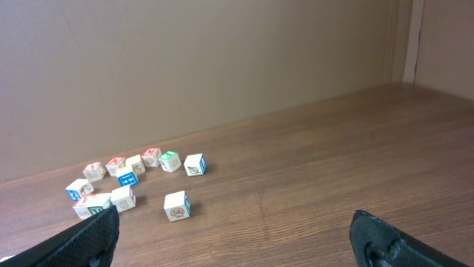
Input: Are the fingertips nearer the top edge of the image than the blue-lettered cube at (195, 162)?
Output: No
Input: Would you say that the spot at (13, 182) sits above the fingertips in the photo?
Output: Yes
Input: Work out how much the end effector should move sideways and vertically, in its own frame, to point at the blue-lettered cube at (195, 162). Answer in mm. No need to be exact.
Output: Left 75mm / down 163mm
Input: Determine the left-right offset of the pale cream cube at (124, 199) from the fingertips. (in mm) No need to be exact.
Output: Left 185mm
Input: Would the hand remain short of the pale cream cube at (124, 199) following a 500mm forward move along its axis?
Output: No
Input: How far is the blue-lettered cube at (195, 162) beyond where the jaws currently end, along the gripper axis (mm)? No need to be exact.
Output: 308mm
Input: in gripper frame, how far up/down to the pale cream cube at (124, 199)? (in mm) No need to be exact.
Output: Down 194mm
